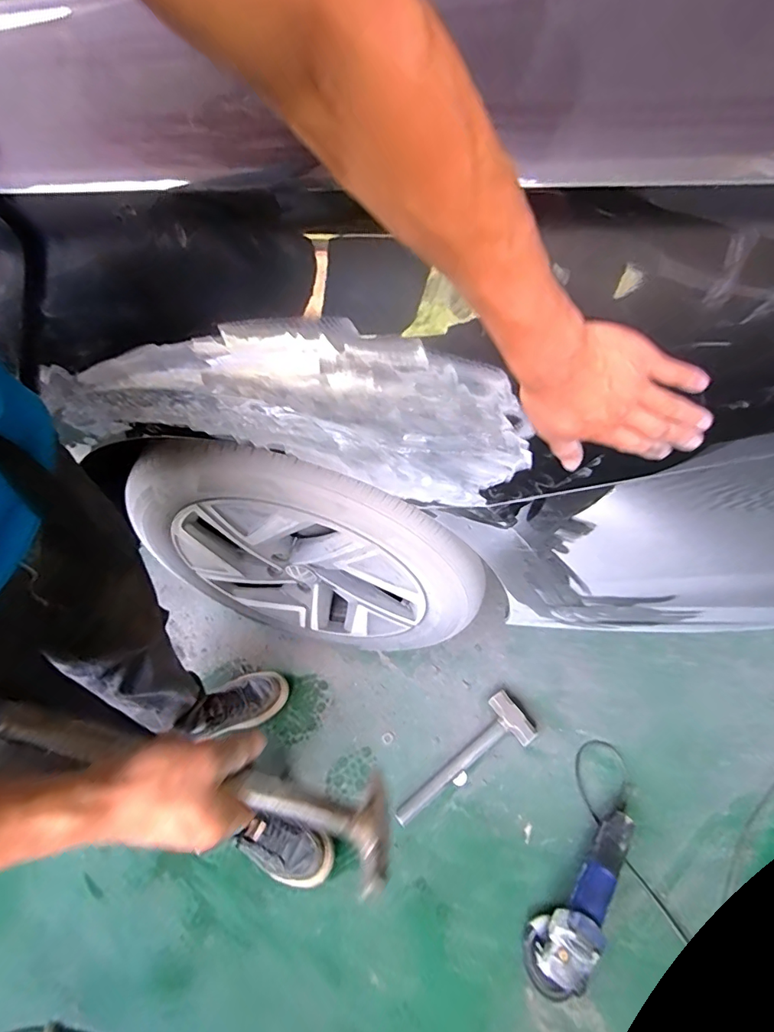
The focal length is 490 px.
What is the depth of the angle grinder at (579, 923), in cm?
79.8
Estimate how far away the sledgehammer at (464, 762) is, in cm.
96.7
